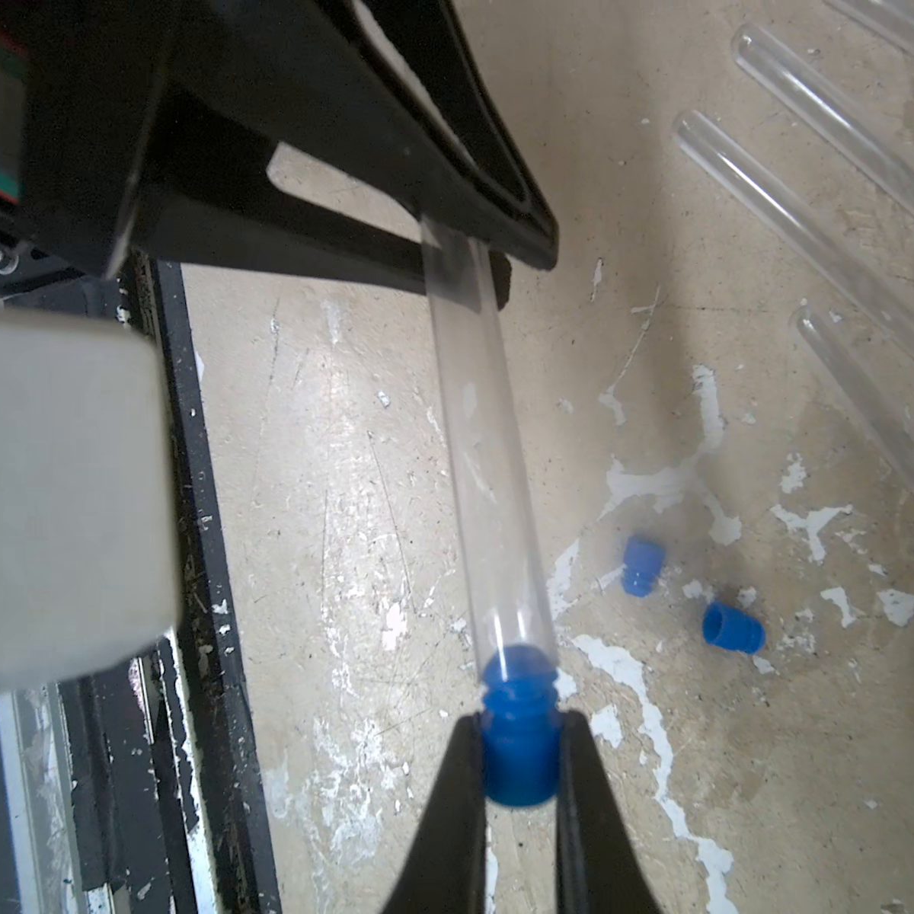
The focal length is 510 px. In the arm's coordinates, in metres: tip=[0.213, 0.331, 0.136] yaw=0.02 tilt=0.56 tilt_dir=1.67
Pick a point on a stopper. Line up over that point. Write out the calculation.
Stopper: pixel (521, 764)
Going straight down, the gripper lands at: (514, 747)
Offset right in the picture ≈ 0.002 m
Offset up in the picture ≈ 0.003 m
Picture right, in the arm's axes = (cos(yaw), sin(yaw)) = (cos(0.02), sin(0.02)) = (1.000, 0.020)
Picture up, in the arm's axes = (-sin(yaw), cos(yaw)) = (-0.020, 1.000)
Move = offset right × picture right + offset up × picture up = 0.002 × (1.000, 0.020) + 0.003 × (-0.020, 1.000) = (0.002, 0.003) m
Target = tip + move = (0.213, 0.331) + (0.002, 0.003) = (0.215, 0.334) m
Distance to move = √(0.002² + 0.003²) = 0.004 m
Lined up before moving (within 0.02 m)? 0.004 < 0.02, so yes
